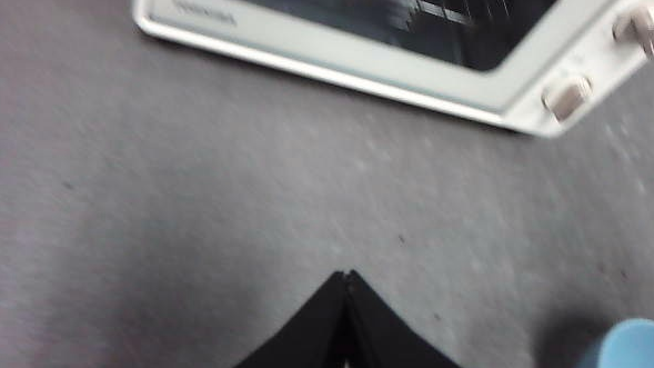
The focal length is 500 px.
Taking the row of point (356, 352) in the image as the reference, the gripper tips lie above it.
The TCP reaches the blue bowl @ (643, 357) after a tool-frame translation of 206 mm to the right, 161 mm down and 170 mm forward.
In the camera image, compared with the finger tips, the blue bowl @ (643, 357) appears lower.
